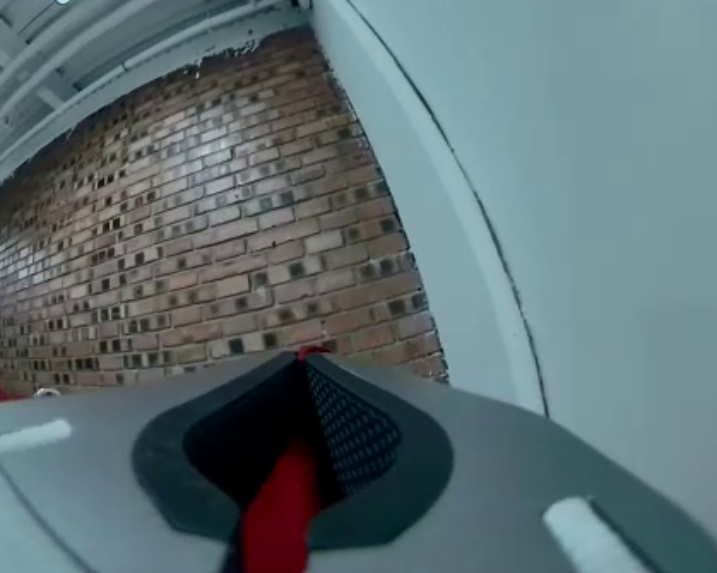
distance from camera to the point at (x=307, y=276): 749 millimeters
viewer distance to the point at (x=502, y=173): 289 millimeters
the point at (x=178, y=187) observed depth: 747 millimeters
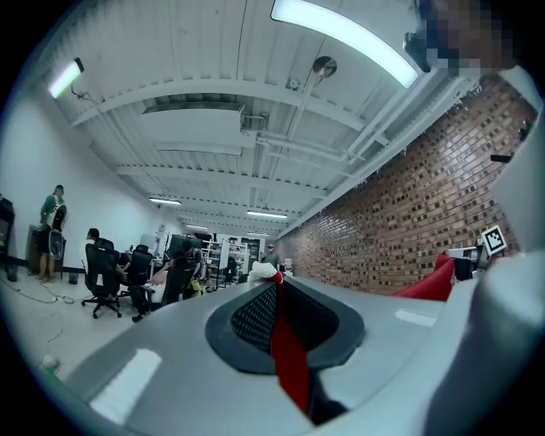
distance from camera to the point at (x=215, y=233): 4384 millimeters
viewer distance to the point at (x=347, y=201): 2129 millimeters
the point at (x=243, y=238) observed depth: 4574 millimeters
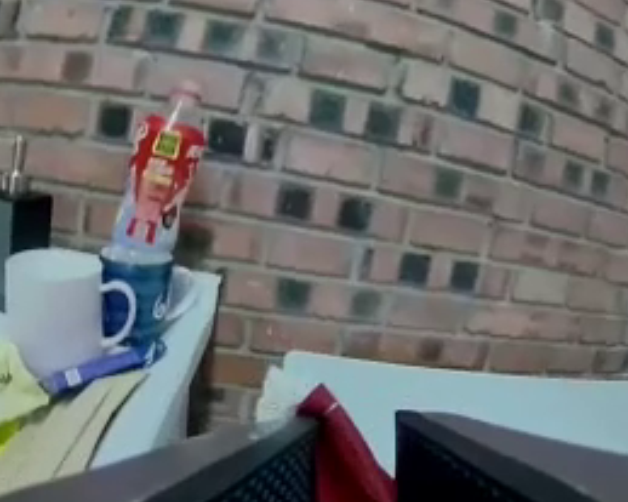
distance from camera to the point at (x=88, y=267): 294 millimeters
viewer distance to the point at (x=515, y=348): 529 millimeters
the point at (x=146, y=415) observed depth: 233 millimeters
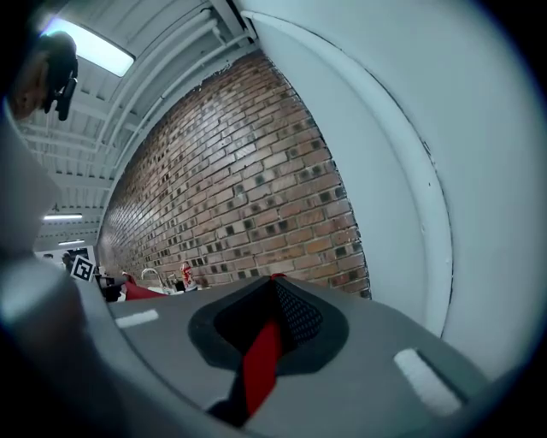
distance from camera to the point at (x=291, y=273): 555 millimeters
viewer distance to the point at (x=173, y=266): 784 millimeters
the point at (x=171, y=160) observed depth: 788 millimeters
